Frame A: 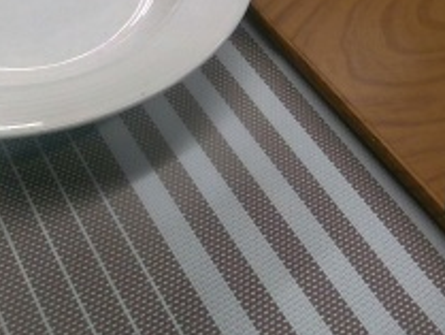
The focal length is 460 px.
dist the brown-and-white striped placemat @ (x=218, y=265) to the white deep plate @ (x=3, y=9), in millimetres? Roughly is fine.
about 156 millimetres
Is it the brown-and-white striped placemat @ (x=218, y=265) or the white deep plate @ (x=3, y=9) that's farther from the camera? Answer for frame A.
the white deep plate
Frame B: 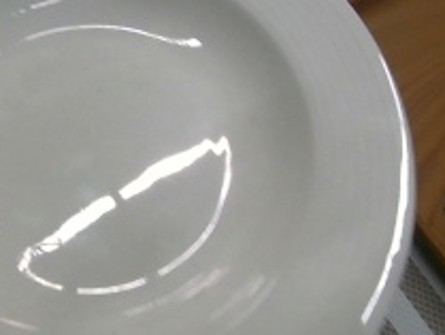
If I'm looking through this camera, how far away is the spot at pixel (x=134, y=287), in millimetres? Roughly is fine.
about 152 millimetres
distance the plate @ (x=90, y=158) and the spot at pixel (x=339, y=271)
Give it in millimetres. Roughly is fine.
about 94 millimetres
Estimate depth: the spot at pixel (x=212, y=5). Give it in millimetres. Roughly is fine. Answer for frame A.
about 194 millimetres
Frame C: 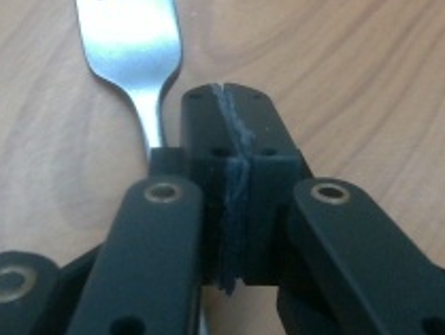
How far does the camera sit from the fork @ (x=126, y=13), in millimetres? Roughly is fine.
about 112 millimetres
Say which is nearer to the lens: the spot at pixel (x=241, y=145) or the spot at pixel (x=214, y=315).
the spot at pixel (x=241, y=145)
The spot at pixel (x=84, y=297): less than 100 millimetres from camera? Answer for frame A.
no
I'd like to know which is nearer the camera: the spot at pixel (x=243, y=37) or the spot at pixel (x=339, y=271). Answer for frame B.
the spot at pixel (x=339, y=271)
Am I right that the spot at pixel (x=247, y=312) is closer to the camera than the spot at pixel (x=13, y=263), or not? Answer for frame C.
no
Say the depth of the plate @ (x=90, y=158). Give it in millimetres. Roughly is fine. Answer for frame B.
about 167 millimetres
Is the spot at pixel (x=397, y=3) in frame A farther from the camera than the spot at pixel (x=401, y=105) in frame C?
yes
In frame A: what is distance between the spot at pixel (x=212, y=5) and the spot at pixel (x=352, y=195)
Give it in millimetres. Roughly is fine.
about 98 millimetres
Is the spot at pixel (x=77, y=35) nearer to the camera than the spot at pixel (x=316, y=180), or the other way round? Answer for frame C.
the spot at pixel (x=316, y=180)
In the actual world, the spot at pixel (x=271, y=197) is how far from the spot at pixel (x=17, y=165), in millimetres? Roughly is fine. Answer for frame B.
about 91 millimetres
